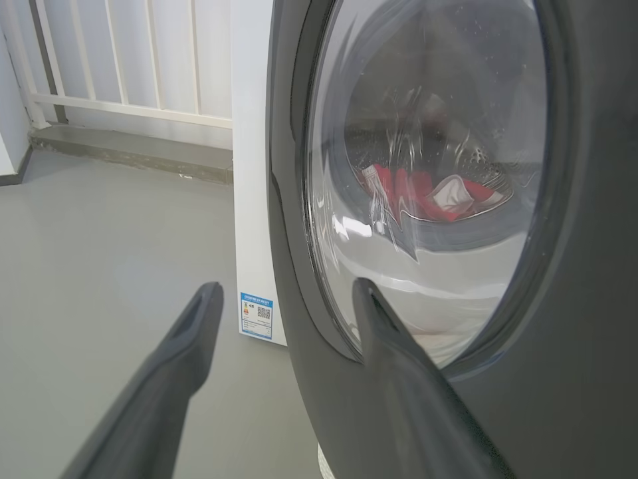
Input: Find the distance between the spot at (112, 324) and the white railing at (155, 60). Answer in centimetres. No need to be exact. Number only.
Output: 91
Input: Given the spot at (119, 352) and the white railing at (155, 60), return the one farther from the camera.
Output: white railing at (155, 60)
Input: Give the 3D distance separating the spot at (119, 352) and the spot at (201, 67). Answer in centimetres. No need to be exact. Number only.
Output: 92
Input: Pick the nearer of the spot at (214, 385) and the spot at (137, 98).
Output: spot at (214, 385)
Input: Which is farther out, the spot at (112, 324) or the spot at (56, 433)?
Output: spot at (112, 324)
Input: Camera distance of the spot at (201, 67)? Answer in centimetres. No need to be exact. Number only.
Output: 105
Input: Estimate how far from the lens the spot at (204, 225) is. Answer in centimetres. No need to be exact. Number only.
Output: 95
